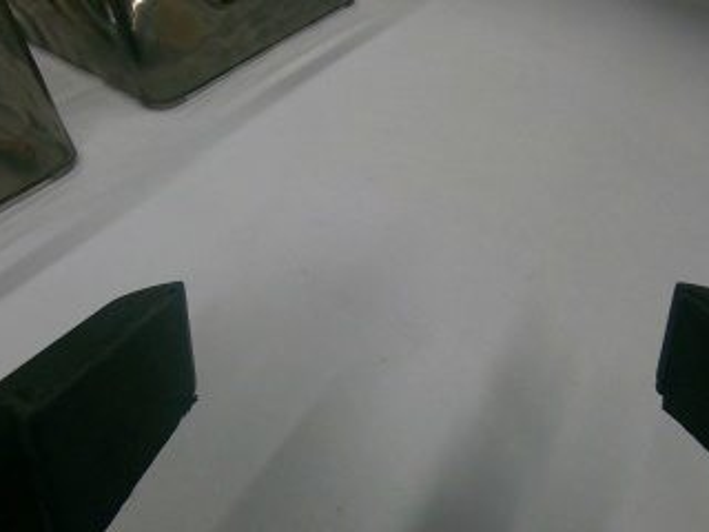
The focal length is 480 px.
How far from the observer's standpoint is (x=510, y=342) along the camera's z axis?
149mm

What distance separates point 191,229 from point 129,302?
9.3cm

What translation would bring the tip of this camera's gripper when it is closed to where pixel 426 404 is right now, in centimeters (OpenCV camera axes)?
(0.4, 3.2, 2.2)

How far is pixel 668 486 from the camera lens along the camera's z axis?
12.4 cm

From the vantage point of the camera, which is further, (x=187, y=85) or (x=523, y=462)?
(x=187, y=85)

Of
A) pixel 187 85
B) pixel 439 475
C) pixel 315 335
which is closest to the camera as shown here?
pixel 439 475

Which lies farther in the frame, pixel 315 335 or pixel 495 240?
pixel 495 240

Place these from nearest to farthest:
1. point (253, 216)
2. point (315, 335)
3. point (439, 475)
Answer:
point (439, 475), point (315, 335), point (253, 216)

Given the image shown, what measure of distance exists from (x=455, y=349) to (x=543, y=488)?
4.5 cm

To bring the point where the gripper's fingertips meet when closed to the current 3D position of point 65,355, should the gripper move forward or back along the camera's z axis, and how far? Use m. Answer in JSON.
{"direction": "back", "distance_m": 0.048}

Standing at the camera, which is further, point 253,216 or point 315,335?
point 253,216

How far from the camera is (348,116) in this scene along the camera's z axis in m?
0.21

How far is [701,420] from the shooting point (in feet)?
0.24

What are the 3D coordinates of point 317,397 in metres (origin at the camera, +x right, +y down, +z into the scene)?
(-0.010, 0.037, 0.134)

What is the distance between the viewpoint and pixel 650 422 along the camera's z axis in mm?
135

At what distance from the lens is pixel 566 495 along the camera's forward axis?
0.12m

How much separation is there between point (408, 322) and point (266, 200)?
0.07 meters

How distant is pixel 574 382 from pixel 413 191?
90 mm

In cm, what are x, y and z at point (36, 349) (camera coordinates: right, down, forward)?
(-8.8, 2.3, 13.8)

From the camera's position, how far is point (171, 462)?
12.2cm

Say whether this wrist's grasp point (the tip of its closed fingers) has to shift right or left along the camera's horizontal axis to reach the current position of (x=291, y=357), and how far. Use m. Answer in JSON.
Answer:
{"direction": "left", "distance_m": 0.034}

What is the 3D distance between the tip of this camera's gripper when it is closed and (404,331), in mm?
38

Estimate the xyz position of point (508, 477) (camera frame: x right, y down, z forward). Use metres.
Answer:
(0.041, 0.056, 0.124)

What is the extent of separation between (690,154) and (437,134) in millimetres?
122

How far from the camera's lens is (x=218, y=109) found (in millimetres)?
210

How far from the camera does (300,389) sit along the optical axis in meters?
0.14

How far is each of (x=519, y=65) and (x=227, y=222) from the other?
0.18 meters
